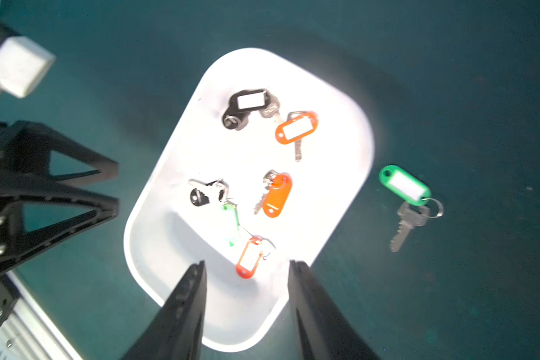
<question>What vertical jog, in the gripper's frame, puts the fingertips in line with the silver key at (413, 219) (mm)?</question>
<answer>down by 62 mm</answer>
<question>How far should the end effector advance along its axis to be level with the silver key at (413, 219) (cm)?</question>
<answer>approx. 11.3 cm</answer>
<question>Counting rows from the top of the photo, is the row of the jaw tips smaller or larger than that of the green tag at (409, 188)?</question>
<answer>larger</answer>
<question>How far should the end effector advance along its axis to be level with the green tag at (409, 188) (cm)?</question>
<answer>approx. 12.4 cm</answer>
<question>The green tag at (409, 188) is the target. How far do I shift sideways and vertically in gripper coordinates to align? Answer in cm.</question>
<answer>right by 16.8 cm, down by 3.5 cm</answer>
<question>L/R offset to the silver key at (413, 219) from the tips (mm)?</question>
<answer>right by 174 mm</answer>
